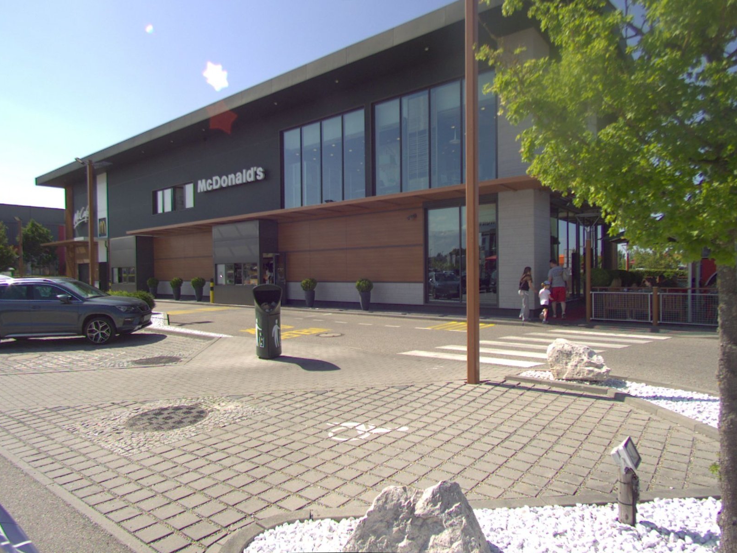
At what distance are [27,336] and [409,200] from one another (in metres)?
11.7

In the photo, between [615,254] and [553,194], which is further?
[615,254]

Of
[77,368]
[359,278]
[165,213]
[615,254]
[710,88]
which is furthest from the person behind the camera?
[165,213]

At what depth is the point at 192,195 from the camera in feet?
84.0

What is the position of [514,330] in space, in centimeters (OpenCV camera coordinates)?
(389, 139, 1245)

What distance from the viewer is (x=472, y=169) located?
6.35m

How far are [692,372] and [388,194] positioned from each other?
405 inches

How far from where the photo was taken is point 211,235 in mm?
24480

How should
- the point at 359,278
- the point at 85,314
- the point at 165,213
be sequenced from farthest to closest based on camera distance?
the point at 165,213 → the point at 359,278 → the point at 85,314

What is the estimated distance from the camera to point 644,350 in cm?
897

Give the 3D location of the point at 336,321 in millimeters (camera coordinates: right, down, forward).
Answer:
(-1067, 1459, 15132)

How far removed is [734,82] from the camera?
2.01 metres

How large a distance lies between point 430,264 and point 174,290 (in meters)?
15.7

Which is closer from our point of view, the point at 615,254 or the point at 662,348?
the point at 662,348

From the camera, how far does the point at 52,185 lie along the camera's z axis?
3586 cm

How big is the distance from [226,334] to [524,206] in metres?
9.62

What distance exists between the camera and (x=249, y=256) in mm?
20749

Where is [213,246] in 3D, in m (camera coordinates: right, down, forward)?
(-7.67, -1.42, 22.33)

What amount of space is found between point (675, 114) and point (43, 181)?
141 ft

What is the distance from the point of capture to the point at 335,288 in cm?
1907

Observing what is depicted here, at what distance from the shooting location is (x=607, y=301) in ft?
43.0

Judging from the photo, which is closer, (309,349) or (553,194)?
(309,349)

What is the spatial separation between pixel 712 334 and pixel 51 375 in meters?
13.6
